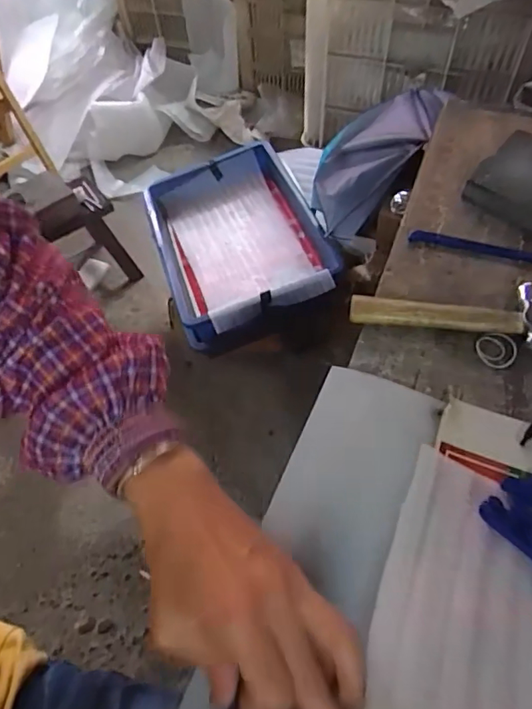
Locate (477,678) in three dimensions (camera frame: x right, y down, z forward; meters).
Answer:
(0.112, 0.171, 0.278)

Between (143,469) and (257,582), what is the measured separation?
8.8cm

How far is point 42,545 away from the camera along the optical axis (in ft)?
3.063

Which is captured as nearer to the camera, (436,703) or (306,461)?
(436,703)

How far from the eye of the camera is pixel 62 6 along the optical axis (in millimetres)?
1643

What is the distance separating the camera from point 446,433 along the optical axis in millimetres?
366

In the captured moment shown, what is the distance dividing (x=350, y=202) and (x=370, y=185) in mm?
41

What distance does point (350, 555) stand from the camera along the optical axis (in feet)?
1.063

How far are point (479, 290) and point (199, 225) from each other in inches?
28.64

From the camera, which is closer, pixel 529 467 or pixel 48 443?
pixel 48 443

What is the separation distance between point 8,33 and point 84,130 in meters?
0.530

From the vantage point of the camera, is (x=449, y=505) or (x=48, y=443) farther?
(x=449, y=505)

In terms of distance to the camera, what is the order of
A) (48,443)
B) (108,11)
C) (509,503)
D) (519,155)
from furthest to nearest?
(108,11), (519,155), (509,503), (48,443)

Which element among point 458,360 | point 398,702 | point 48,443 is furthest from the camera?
point 458,360

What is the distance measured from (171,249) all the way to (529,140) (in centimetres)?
67.1

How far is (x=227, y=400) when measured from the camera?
42.66 inches

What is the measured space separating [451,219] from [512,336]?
0.148 meters

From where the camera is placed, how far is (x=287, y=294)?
0.831 metres

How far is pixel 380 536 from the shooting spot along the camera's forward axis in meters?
0.329

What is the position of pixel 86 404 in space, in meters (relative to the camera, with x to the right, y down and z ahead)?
(-0.103, 0.028, 0.297)

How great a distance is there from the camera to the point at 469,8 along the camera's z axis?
2.494 feet

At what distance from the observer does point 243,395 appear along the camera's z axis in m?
1.080

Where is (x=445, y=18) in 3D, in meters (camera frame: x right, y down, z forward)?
(0.304, -0.570, 0.833)
